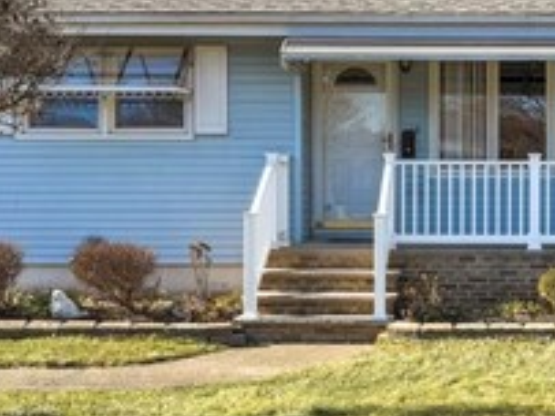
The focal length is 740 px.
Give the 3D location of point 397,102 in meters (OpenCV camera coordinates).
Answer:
(1.51, -1.35, 9.45)

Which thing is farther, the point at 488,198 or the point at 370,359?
the point at 488,198

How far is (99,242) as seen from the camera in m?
9.03

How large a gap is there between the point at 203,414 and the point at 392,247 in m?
3.58

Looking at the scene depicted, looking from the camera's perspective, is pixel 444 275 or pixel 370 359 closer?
pixel 370 359

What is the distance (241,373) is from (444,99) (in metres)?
4.69

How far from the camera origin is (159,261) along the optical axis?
9524 mm

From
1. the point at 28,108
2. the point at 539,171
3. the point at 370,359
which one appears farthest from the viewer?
the point at 539,171

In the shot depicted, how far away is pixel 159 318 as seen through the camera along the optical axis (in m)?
8.25

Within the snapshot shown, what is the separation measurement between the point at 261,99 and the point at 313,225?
5.45ft

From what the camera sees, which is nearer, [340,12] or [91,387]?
[91,387]

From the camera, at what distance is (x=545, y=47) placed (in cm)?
782

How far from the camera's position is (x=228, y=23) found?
8.87 m

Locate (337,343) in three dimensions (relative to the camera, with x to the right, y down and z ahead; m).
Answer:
(0.58, 1.27, 7.18)

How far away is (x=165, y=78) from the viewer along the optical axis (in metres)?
9.35

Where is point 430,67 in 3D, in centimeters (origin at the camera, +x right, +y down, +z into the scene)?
(190, -179, 926)

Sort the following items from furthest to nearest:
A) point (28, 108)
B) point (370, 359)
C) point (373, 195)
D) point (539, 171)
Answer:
point (373, 195), point (539, 171), point (370, 359), point (28, 108)

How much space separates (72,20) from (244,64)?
71.5 inches

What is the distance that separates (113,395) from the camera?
5831mm

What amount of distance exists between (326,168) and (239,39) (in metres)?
1.88

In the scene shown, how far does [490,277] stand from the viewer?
25.5 feet

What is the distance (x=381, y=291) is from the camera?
739cm

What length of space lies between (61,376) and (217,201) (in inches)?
132
